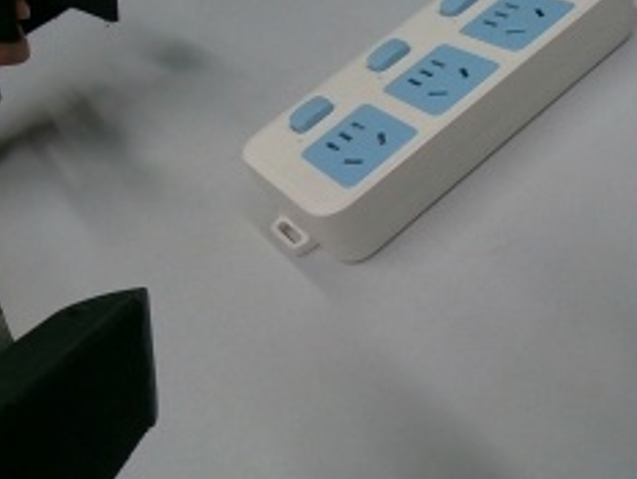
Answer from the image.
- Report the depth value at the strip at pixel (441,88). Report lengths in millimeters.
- Around 223 millimeters.
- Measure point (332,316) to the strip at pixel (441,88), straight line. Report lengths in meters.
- 0.094 meters
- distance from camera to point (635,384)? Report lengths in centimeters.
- 15.4 centimeters.
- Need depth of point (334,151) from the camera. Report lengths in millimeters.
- That's 223 millimeters.
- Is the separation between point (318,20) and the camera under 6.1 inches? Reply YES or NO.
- NO
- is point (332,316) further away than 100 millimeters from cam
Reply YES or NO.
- YES
